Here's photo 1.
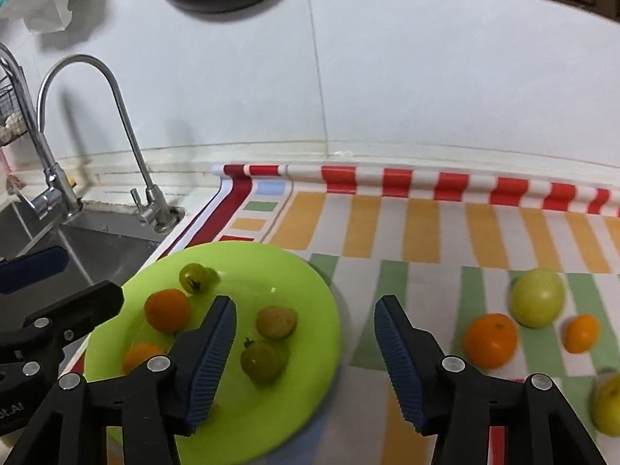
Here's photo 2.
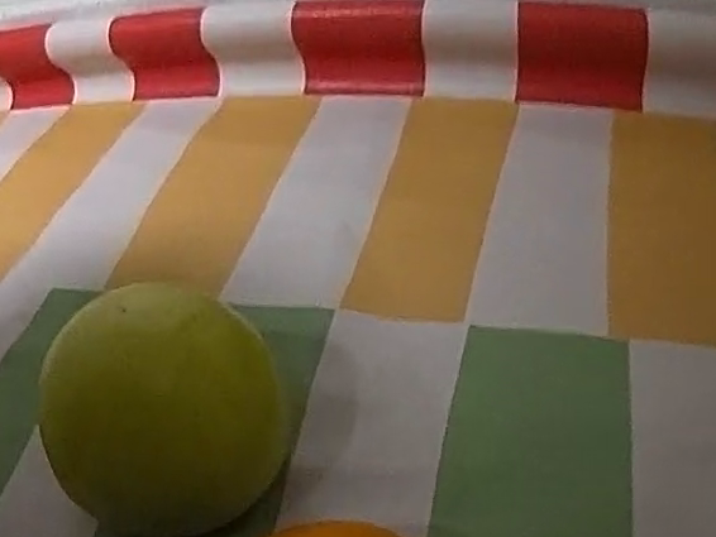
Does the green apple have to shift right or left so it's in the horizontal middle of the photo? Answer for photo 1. left
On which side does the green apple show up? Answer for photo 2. left
